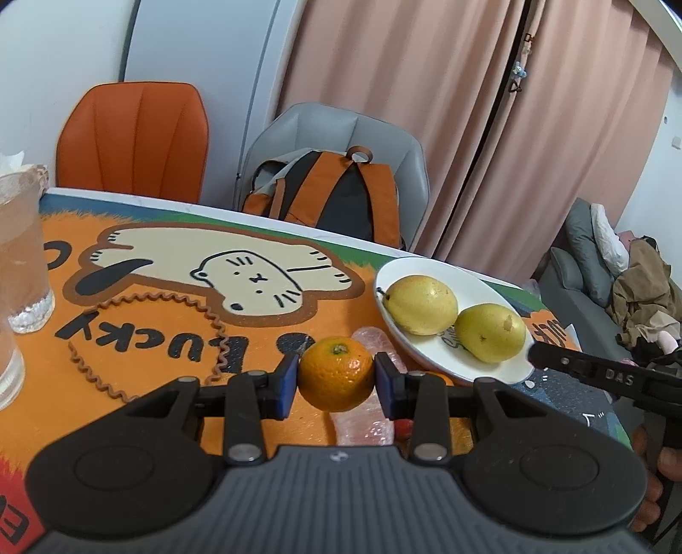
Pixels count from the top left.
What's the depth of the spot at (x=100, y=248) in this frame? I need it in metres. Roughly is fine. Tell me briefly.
The spot at (x=100, y=248) appears at a camera distance of 0.30 m.

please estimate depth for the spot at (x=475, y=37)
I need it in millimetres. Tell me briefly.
In this image, the depth of the spot at (x=475, y=37) is roughly 1058 mm.

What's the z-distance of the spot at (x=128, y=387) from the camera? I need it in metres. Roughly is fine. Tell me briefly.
The z-distance from the camera to the spot at (x=128, y=387) is 0.19 m.

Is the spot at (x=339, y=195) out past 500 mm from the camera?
Yep.

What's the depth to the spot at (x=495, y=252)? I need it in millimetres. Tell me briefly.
From the viewpoint of this photo, the spot at (x=495, y=252) is 1757 mm away.

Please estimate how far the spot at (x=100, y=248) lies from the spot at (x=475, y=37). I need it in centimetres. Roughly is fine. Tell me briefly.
Straight-line distance, the spot at (x=100, y=248) to the spot at (x=475, y=37): 165 cm.

